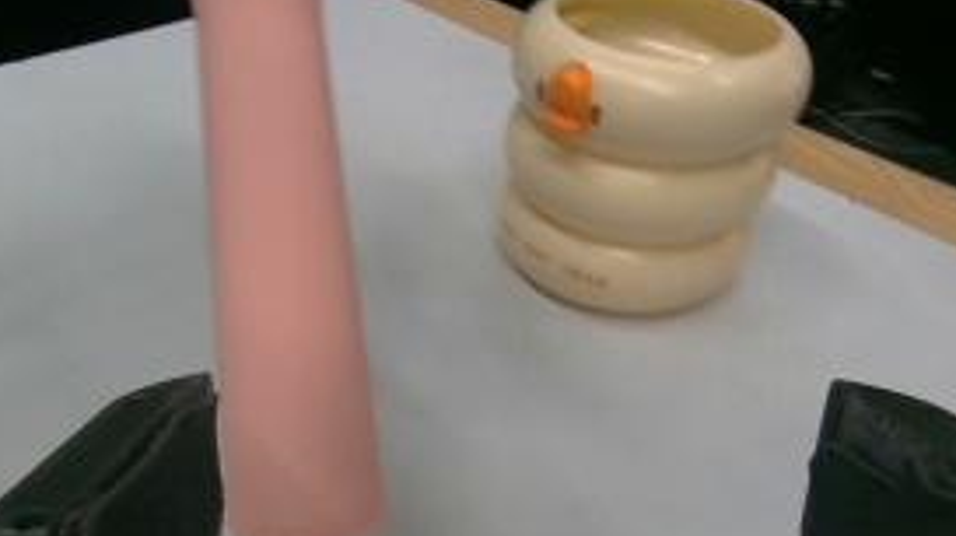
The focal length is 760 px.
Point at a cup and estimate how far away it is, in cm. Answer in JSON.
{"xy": [656, 134], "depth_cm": 23.8}
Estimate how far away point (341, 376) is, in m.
0.151
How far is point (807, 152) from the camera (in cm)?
43.8
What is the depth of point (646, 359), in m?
0.282
